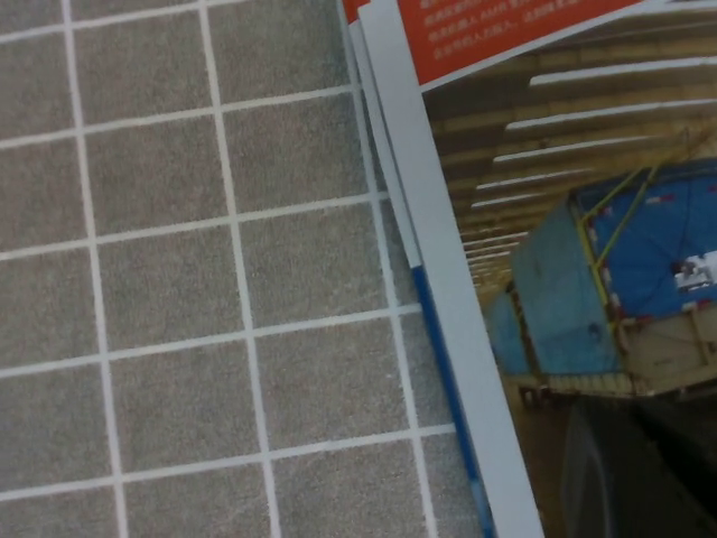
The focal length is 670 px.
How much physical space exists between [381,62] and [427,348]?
0.094m

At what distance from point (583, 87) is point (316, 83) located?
0.088m

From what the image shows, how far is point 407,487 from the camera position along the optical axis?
0.670 feet

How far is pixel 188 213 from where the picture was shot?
22.8 centimetres

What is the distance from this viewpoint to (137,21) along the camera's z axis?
0.244m

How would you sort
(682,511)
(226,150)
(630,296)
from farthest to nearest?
(226,150)
(630,296)
(682,511)

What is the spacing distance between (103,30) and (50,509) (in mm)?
164

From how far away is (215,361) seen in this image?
21.7cm

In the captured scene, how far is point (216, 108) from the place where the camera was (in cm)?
23.5

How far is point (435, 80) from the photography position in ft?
0.699

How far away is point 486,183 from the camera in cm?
20.3

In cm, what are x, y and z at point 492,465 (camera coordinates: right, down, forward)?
(4.0, 5.4, 19.5)

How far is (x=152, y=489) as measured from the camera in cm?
21.1

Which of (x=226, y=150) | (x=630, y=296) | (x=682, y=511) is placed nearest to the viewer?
(x=682, y=511)

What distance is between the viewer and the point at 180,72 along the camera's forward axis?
0.238 m

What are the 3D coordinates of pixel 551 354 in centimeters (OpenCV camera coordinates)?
(5.6, 2.2, 19.1)

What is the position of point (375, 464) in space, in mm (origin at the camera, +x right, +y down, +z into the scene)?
(7, 57, 206)

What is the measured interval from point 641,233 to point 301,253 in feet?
0.335

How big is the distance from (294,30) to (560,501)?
0.175 metres

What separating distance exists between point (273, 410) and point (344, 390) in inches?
0.90

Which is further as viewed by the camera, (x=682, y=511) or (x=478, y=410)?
(x=478, y=410)

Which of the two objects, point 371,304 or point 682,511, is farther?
point 371,304

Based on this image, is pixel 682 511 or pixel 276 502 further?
pixel 276 502
